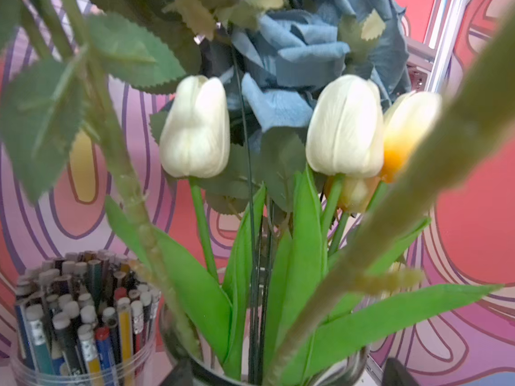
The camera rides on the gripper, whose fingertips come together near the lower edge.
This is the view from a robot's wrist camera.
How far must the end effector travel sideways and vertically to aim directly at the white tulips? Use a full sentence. To point right at the white tulips, I need to shift 1.7 inches left and 2.2 inches up.
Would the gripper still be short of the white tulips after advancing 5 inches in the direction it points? no
